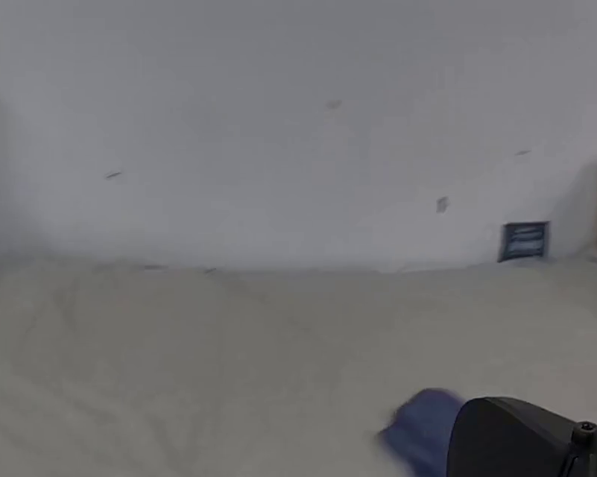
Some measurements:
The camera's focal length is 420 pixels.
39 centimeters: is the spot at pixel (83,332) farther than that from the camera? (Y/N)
Y
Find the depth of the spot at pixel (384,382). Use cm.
Maybe 66.0 centimeters.
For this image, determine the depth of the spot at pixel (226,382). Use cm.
Looks like 64.2 centimeters.
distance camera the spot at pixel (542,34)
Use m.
1.132 meters, roughly.
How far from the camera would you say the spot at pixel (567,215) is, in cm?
The camera is 127.9 centimeters from the spot at pixel (567,215).
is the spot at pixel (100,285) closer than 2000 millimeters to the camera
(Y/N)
Y
